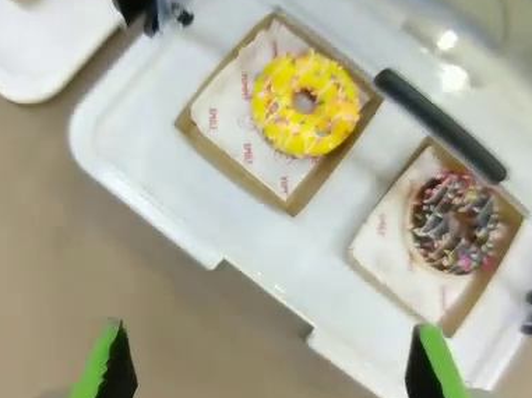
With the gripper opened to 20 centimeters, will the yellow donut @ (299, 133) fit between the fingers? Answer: Yep.
